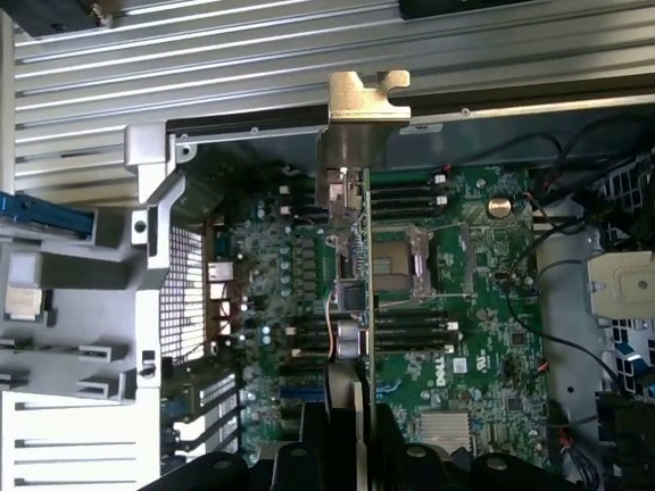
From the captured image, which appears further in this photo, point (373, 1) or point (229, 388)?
point (373, 1)

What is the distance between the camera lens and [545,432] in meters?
0.397

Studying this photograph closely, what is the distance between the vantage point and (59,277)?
0.362m

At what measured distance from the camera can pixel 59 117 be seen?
50.8 centimetres

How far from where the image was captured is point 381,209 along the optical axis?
0.433m

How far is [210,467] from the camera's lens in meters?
0.092

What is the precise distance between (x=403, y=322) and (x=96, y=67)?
0.448 meters

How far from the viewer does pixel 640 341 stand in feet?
1.196

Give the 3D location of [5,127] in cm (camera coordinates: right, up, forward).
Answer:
(-38.1, 13.9, 51.4)

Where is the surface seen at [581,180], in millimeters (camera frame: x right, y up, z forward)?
(238, 61, 424)

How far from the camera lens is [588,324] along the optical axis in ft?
1.359

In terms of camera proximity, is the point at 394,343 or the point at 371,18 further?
the point at 371,18

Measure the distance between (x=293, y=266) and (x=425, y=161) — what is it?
0.521 feet

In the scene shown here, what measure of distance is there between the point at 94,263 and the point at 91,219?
0.054 metres

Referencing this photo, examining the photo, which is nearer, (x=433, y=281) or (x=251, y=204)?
(x=433, y=281)

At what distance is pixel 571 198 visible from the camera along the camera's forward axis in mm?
429

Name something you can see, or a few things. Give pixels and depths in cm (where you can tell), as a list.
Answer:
- gpu (354, 247)
- motherboard (463, 348): 41.3 cm

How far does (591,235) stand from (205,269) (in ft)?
1.184
